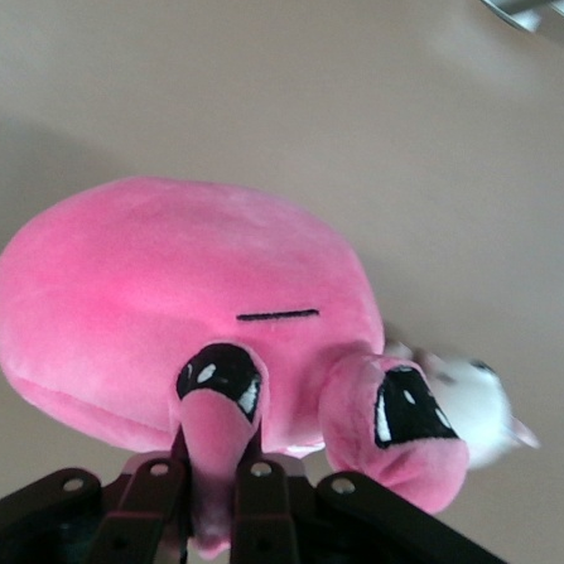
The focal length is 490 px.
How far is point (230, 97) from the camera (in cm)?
50.4
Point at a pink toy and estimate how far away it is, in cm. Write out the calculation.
Pixel: (160, 305)
Edges: (104, 440), (369, 287)
Size in pixels = √((369 - 104)² + (440 - 287)²) = 306 px
True size ≈ 12.0 cm
Depth = focal length · true size / size in pixels = 490 · 12.0 / 306 = 19.2 cm
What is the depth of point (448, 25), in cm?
53.3
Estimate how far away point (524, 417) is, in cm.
70.2
